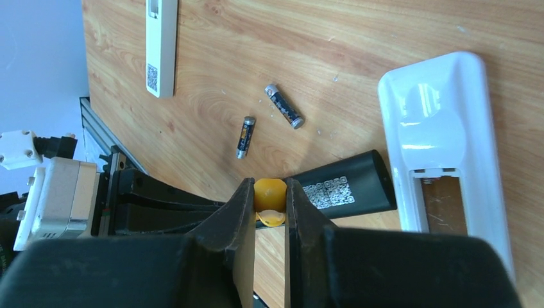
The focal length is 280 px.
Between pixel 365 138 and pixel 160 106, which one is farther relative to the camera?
pixel 160 106

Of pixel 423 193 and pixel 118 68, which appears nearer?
pixel 423 193

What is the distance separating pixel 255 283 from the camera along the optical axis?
30.7 centimetres

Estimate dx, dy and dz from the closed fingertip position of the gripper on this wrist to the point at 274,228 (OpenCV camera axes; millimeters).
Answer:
(11, 55, 117)

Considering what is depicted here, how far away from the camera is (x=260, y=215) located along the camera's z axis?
0.129 meters

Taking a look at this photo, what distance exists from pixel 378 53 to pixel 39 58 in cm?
66.6

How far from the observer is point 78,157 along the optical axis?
0.704 meters

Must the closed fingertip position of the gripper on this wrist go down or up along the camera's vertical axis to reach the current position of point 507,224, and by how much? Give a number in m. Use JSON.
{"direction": "down", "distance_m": 0.018}

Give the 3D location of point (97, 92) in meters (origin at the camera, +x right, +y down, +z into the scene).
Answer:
(-0.350, -0.122, 0.556)

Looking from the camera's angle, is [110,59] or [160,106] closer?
[160,106]

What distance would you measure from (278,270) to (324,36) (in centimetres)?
21.8

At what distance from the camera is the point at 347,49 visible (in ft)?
0.590

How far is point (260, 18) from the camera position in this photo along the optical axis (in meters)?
0.224

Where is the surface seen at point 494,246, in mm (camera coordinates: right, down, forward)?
(109, 45, 132)

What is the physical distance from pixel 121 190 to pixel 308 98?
157 millimetres

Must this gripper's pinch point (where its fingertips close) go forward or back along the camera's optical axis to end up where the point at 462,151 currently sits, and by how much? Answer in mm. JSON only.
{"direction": "back", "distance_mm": 20}

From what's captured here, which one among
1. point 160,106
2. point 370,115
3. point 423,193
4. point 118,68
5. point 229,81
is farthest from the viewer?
point 118,68

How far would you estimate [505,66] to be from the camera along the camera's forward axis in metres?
0.129

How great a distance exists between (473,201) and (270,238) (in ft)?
0.600

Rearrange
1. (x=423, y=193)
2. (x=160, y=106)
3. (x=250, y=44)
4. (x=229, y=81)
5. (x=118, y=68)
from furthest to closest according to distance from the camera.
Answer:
(x=118, y=68)
(x=160, y=106)
(x=229, y=81)
(x=250, y=44)
(x=423, y=193)

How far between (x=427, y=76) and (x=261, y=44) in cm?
13.7

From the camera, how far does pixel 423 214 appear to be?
155 millimetres

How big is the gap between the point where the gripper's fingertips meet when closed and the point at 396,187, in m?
0.081

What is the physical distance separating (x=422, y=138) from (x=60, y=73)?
2.338ft

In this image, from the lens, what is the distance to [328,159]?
0.208 m

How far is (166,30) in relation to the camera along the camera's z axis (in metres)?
0.301

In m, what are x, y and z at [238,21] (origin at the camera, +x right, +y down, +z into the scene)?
(-0.027, -0.116, 0.243)
